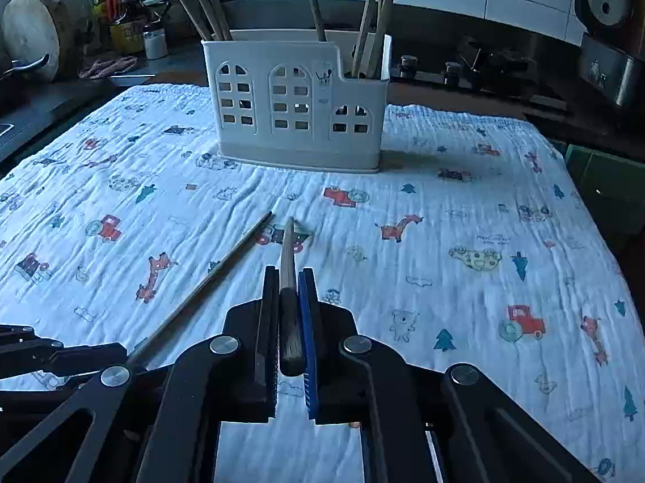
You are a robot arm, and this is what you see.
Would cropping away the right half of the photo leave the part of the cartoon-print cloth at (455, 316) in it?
no
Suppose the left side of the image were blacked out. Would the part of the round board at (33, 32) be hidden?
yes
